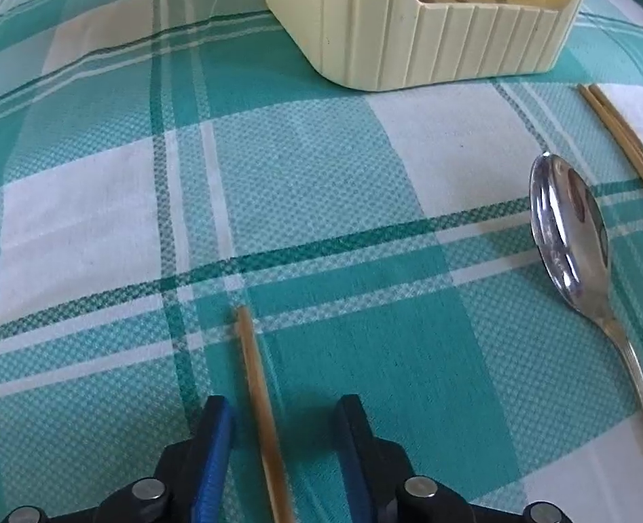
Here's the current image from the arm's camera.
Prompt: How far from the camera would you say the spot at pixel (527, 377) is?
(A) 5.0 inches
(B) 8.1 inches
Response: A

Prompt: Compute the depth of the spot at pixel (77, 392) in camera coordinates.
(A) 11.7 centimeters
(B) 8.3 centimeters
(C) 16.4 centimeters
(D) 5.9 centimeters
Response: A

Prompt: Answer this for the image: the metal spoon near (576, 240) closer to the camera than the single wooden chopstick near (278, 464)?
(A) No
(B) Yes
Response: A

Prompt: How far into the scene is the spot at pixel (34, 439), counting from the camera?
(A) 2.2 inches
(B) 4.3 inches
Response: B

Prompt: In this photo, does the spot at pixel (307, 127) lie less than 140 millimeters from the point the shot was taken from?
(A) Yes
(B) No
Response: B

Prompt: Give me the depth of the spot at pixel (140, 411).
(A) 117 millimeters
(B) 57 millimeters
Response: A

